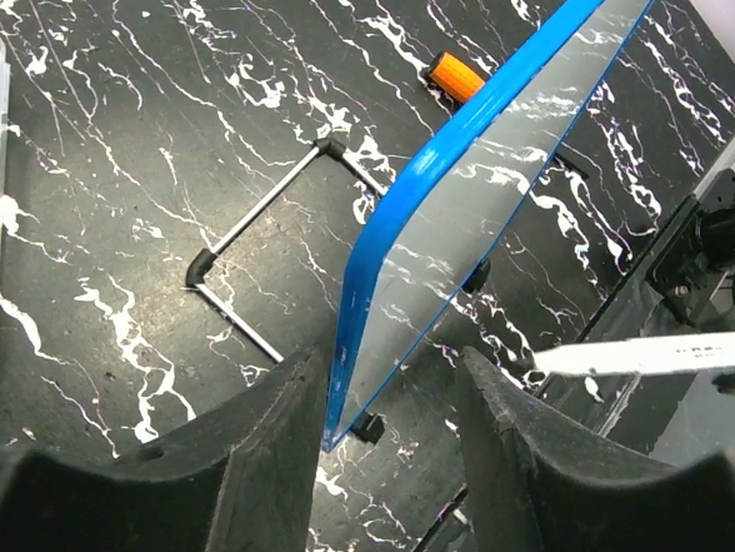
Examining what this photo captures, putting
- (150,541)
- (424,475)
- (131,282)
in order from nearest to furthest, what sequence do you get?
(150,541) < (131,282) < (424,475)

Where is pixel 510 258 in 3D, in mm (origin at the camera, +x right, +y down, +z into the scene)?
(124, -15, 463)

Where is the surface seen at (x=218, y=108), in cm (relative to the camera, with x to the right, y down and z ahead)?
(-10.8, -12.1, 40.0)

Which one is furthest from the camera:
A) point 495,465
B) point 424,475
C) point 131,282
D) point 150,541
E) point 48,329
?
point 424,475

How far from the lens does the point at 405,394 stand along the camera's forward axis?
15.81 inches

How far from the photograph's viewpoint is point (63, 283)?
34.0 cm

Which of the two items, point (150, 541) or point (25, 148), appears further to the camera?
point (25, 148)

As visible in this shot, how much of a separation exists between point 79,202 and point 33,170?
32mm

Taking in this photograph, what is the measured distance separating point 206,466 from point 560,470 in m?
0.042

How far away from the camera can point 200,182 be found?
384mm

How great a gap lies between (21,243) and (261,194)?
15.2cm

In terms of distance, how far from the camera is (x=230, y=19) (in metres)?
0.419

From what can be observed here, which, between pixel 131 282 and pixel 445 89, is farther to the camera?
pixel 445 89

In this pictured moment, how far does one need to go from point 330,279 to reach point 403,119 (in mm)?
154

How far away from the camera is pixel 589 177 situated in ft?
1.696

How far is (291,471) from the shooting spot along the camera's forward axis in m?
0.095

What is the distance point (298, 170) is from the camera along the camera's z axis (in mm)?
411

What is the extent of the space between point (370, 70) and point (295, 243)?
0.166 meters

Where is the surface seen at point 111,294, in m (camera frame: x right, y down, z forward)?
(-0.161, 0.012, 0.348)

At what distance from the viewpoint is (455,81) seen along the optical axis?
456mm

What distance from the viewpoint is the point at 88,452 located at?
325mm

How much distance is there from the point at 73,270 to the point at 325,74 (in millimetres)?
237

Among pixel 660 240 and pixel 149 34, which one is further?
pixel 660 240
